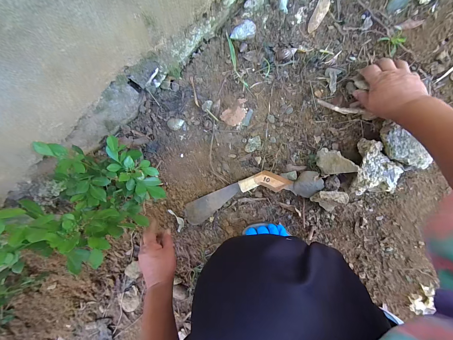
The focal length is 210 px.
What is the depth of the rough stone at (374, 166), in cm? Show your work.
Edge pixels: (363, 138), (362, 194)
True span: about 11.7 cm
Span in the image = sqrt((363 - 362)^2 + (194 - 138)^2) = 56 px
Distance = focal length * true span / span in the image = 210 * 11.7 / 56 = 43.9 cm
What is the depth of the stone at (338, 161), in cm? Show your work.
Edge pixels: (319, 168), (357, 165)
True span: about 8.4 cm
Span in the image = sqrt((357 - 319)^2 + (168 - 165)^2) = 38 px
Distance = focal length * true span / span in the image = 210 * 8.4 / 38 = 46.4 cm
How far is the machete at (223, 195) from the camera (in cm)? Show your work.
Edge pixels: (185, 217), (284, 177)
True span: about 26.6 cm
Span in the image = sqrt((284 - 185)^2 + (217 - 177)^2) = 107 px
Distance = focal length * true span / span in the image = 210 * 26.6 / 107 = 52.2 cm
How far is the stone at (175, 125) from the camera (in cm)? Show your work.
Edge pixels: (166, 122), (184, 122)
True span: about 4.4 cm
Span in the image = 184 - 166 = 18 px
Distance = focal length * true span / span in the image = 210 * 4.4 / 18 = 51.3 cm
